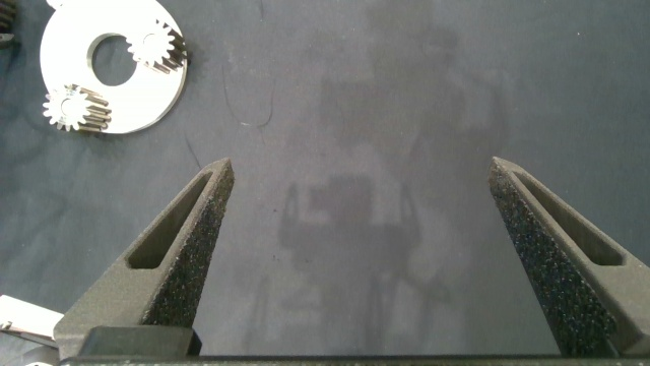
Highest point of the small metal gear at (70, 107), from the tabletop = 3.5 centimetres
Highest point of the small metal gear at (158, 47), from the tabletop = 3.8 centimetres
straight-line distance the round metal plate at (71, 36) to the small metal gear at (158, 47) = 10.2 centimetres
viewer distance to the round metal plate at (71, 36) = 30.7 centimetres
